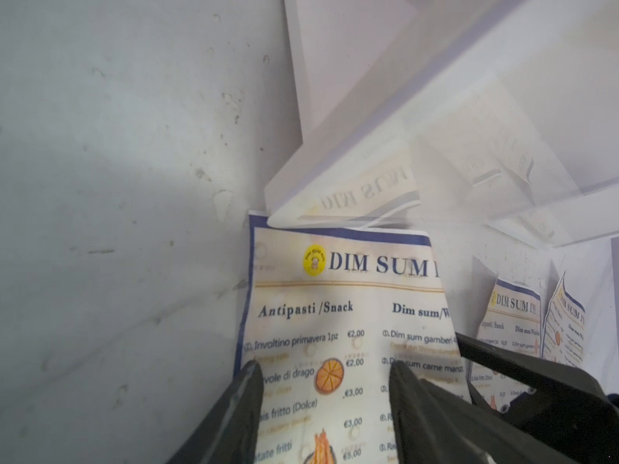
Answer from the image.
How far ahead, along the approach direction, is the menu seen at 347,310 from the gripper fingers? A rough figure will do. 3 cm.
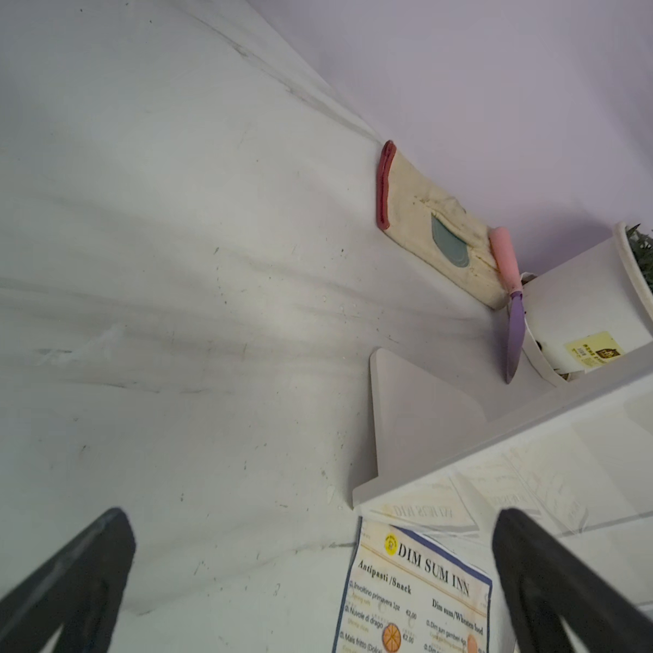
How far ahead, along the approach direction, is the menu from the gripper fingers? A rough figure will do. 8 cm.
